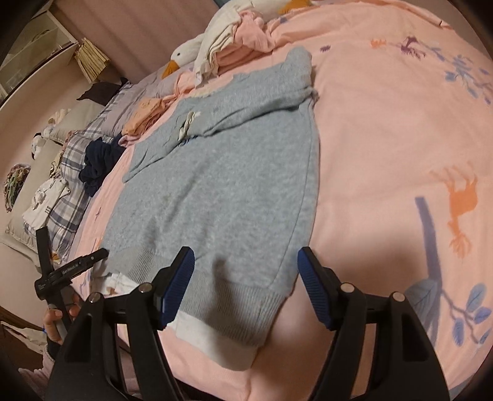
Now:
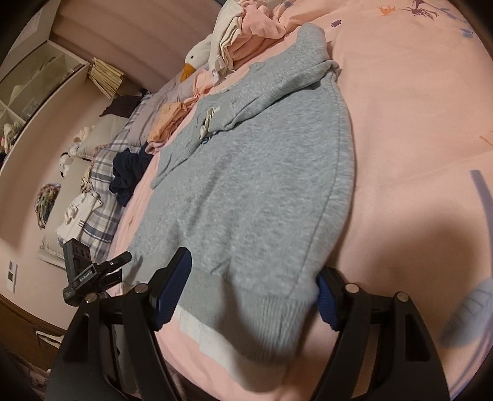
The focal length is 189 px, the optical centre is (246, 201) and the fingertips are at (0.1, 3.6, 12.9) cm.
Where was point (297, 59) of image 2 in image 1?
[282, 81]
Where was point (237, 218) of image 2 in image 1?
[212, 219]
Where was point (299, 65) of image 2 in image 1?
[283, 88]
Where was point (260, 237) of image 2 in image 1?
[238, 238]
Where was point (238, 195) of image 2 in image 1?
[214, 199]
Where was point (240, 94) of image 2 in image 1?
[222, 103]
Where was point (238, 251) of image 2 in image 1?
[218, 248]
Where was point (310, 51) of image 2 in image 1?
[296, 76]
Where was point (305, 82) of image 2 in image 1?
[285, 104]
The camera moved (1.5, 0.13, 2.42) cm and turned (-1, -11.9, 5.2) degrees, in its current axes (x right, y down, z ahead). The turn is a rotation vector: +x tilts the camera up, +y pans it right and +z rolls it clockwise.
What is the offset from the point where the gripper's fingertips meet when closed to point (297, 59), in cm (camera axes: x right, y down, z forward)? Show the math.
In image 1: (282, 81)
Lens distortion: too large to triangulate
Depth ≈ 17.9 cm
Right of the camera ≈ 6.3 cm
Down from the camera ≈ -17.6 cm
Offset = (right, down, depth) - fingertips = (6.3, -17.6, 17.9) - (0.1, 3.6, 12.9) = (6.2, -21.2, 5.0) cm
Between the fingers? no
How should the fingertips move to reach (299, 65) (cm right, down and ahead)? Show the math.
In image 1: (283, 88)
Lens distortion: too large to triangulate
Depth ≈ 17.1 cm
Right of the camera ≈ 6.1 cm
Down from the camera ≈ -15.7 cm
Offset = (right, down, depth) - fingertips = (6.1, -15.7, 17.1) - (0.1, 3.6, 12.9) = (6.0, -19.3, 4.2) cm
Between the fingers? no
